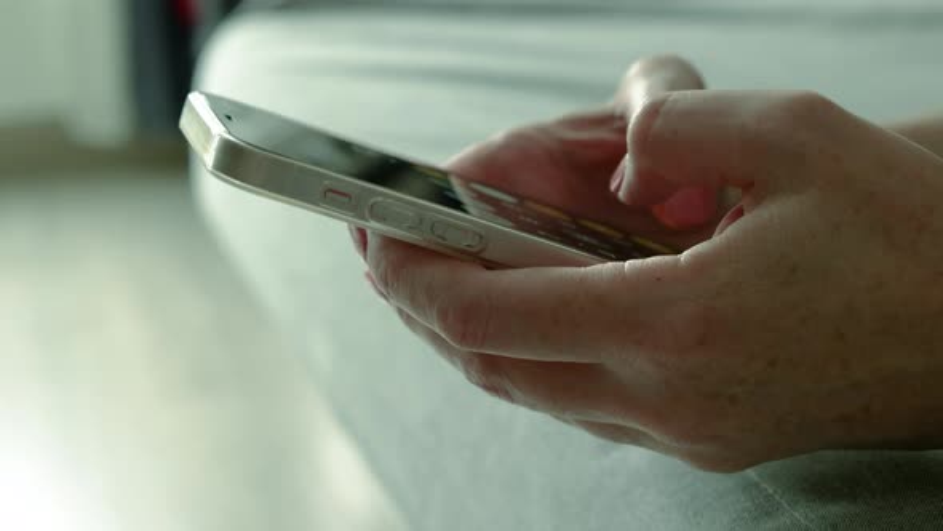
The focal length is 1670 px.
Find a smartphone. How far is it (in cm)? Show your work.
Position in the image: (392, 194)
Edge pixels: (181, 127), (670, 251)
Size in pixels = √((670 − 181)² + (251 − 127)²) = 504 px
True size ≈ 10.0 cm
Depth = focal length × true size / size in pixels = 1670 × 10.0 / 504 = 33.1 cm
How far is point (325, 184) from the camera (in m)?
0.322
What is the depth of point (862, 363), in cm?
30.4
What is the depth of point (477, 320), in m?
0.313
